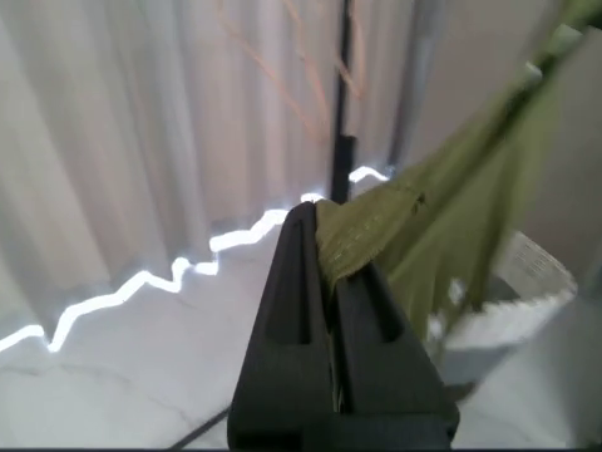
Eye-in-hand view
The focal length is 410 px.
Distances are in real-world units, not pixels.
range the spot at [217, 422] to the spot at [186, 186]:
2.3 ft
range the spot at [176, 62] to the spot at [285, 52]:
1.4 ft
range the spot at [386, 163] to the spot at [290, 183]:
2.0 ft
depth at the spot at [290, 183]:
5.4 ft
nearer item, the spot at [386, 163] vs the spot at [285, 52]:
the spot at [285, 52]
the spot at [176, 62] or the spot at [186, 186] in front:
the spot at [176, 62]
